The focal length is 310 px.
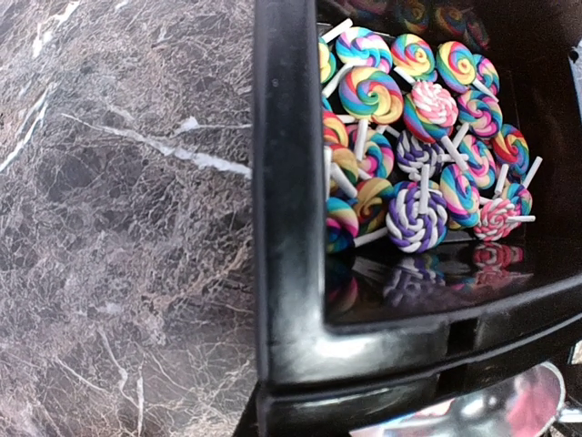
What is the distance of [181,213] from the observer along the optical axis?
0.454 ft

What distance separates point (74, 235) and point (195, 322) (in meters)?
0.078

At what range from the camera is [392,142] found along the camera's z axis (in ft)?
0.404

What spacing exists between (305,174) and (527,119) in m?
0.169

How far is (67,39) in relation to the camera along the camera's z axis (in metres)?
0.133

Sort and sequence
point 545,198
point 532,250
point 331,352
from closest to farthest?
1. point 331,352
2. point 532,250
3. point 545,198

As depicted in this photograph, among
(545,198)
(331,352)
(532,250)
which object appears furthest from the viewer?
(545,198)

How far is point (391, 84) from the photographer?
11.3 centimetres

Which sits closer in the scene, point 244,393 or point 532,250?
point 532,250

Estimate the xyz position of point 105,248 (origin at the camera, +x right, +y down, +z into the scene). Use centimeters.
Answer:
(-8.8, 1.4, 13.8)

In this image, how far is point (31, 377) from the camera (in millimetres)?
138

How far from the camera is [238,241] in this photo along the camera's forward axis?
0.139 metres

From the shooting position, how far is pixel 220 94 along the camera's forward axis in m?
0.137

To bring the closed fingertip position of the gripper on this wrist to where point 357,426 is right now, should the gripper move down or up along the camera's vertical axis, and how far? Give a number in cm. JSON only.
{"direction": "up", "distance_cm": 1.8}

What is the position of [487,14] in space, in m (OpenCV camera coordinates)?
(0.090, -0.090, 0.096)

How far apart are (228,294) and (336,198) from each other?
0.228 ft

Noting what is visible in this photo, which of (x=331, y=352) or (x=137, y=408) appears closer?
(x=331, y=352)

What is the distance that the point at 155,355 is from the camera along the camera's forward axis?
0.459 ft

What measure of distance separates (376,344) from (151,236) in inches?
4.81

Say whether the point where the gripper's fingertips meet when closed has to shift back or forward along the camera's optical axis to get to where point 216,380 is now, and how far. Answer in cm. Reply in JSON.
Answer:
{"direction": "forward", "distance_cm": 4.9}

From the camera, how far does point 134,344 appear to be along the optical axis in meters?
0.139

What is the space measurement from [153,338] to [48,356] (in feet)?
0.260

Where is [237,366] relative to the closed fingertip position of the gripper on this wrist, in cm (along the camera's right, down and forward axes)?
(-2.5, 1.8, 4.9)

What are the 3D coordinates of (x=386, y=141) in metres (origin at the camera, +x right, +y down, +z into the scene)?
(0.041, -0.031, 0.118)

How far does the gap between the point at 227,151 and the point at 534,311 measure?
0.423 ft

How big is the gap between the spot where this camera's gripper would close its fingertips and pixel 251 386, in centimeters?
6.0
